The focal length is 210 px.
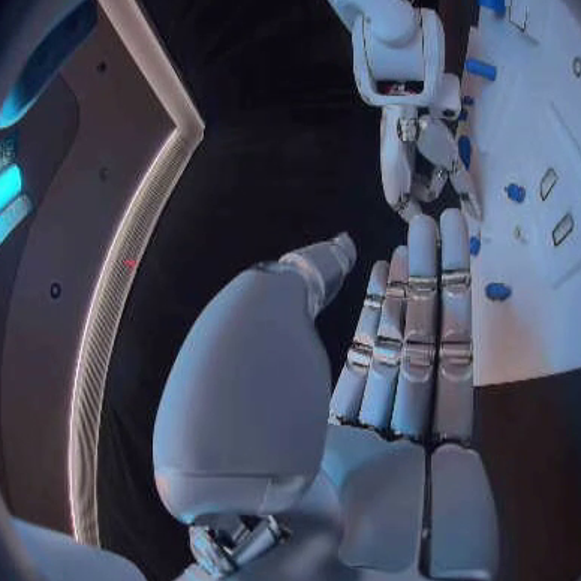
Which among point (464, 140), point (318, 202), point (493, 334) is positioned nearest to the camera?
point (493, 334)

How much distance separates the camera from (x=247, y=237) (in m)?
0.931

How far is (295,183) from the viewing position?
0.938 metres

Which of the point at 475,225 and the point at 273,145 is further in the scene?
the point at 273,145

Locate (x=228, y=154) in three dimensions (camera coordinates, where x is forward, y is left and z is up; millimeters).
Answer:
(1253, 436, 731)

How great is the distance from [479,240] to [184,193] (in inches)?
61.09

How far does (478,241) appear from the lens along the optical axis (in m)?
0.194

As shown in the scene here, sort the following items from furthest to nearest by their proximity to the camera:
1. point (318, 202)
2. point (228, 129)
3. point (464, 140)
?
point (228, 129) → point (318, 202) → point (464, 140)

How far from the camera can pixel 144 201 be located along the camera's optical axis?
1.173 m

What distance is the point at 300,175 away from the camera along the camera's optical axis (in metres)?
0.946

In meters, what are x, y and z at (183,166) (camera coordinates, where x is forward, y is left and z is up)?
(1.435, 0.878, 0.794)

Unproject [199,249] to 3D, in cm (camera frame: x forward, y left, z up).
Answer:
(102.4, 48.0, 17.5)

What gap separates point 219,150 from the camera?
1324 mm

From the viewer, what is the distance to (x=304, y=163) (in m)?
0.963

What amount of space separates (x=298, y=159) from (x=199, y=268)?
670 mm

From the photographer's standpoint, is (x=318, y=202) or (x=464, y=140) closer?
(x=464, y=140)

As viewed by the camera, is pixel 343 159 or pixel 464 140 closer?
pixel 464 140

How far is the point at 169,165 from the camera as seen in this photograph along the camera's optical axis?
136.5cm

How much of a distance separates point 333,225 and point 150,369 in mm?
1058

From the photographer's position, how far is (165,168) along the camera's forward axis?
1.335 m

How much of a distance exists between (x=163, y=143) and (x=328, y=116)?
132.0 centimetres

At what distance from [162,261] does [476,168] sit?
4.555 ft

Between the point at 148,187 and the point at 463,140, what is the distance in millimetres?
1675
